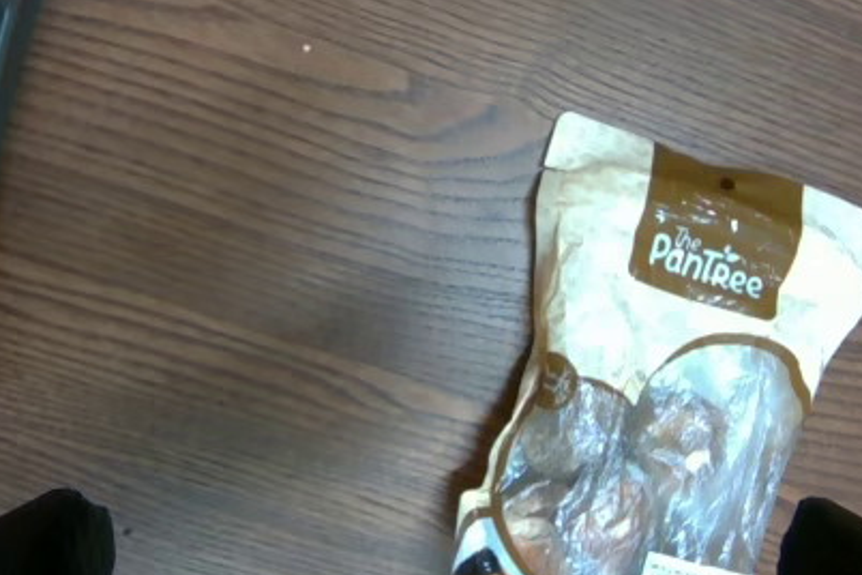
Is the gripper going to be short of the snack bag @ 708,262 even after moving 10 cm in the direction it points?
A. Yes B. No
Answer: A
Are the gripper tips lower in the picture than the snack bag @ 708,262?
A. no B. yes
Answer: B
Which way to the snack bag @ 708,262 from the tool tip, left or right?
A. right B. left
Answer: A
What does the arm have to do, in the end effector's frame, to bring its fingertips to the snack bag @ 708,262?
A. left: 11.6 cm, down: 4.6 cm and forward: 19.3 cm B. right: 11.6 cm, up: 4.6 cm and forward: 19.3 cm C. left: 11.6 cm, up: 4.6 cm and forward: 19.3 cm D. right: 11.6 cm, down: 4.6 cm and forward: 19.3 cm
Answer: D
